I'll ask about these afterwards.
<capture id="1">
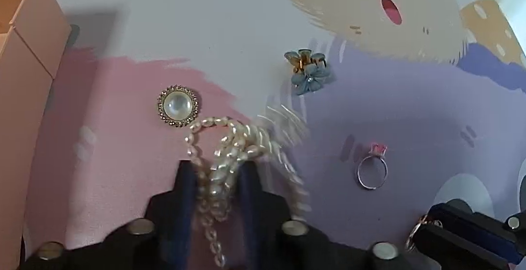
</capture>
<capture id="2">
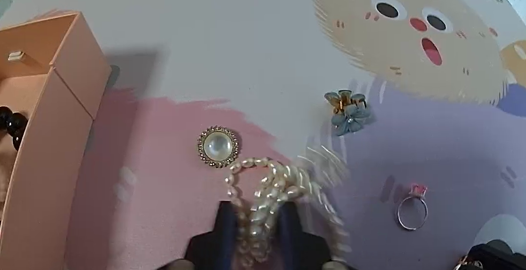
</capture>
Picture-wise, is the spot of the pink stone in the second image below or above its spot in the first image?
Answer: below
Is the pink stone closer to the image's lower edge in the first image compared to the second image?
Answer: no
